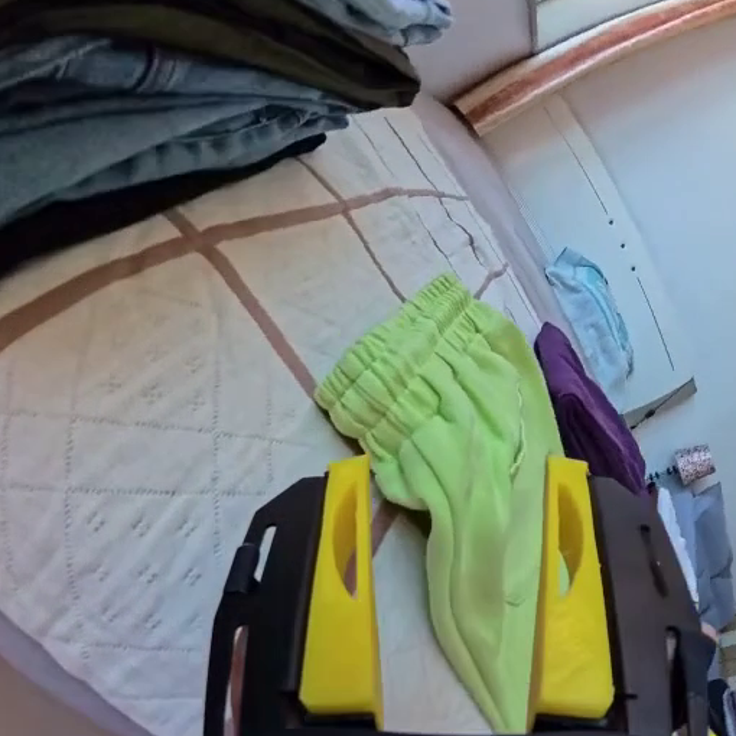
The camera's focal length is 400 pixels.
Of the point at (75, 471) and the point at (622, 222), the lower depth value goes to the point at (75, 471).
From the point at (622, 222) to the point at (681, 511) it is 200 cm.
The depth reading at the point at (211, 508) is 17 cm.
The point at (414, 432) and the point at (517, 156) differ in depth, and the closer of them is the point at (414, 432).
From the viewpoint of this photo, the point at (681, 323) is 210 cm away.
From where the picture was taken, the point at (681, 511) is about 213 cm away.
